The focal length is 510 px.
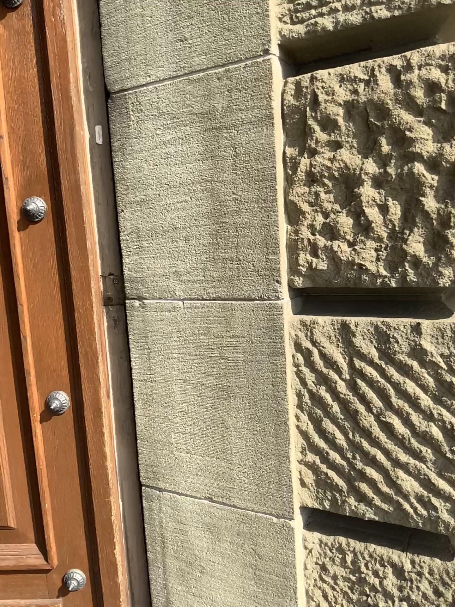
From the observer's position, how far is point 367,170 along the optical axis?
1003 mm

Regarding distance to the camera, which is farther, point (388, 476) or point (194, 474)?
point (194, 474)

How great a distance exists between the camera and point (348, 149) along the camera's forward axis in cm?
101

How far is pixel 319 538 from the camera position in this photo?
3.86ft

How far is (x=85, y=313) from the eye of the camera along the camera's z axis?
1326 millimetres

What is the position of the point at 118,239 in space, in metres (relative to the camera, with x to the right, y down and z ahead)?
(-0.28, -0.15, 1.32)

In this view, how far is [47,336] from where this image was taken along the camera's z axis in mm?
1362

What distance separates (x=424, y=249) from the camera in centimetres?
97

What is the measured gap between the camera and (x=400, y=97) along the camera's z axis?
95 cm

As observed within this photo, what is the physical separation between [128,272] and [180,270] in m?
0.16

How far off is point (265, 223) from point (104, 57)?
59cm

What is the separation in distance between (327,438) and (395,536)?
267 millimetres

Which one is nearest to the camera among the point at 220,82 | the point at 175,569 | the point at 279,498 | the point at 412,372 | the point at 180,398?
the point at 412,372

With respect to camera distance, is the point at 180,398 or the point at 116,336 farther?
the point at 116,336

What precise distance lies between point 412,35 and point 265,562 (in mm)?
1201

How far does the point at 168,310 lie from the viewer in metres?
1.25

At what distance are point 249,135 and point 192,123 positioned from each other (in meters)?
0.15

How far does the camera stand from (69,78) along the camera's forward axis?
126 centimetres

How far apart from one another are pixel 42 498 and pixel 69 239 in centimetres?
72

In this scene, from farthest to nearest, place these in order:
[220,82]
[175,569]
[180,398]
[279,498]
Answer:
1. [175,569]
2. [180,398]
3. [279,498]
4. [220,82]

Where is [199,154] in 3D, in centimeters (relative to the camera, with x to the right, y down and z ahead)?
(-6, -32, 115)

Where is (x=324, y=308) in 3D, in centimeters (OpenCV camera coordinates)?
(22, 3, 113)

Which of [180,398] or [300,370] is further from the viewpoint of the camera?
[180,398]
